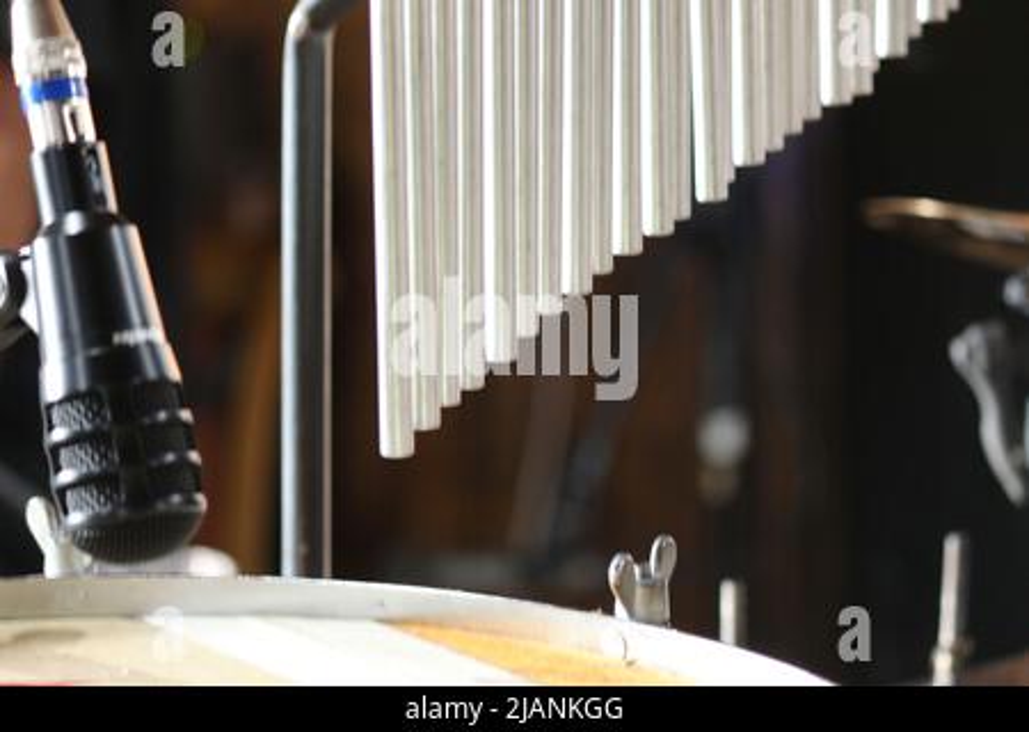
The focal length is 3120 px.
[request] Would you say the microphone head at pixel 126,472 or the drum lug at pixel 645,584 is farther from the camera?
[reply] the drum lug
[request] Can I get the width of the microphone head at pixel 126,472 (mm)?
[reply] 45 mm
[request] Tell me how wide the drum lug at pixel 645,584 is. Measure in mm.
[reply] 19 mm
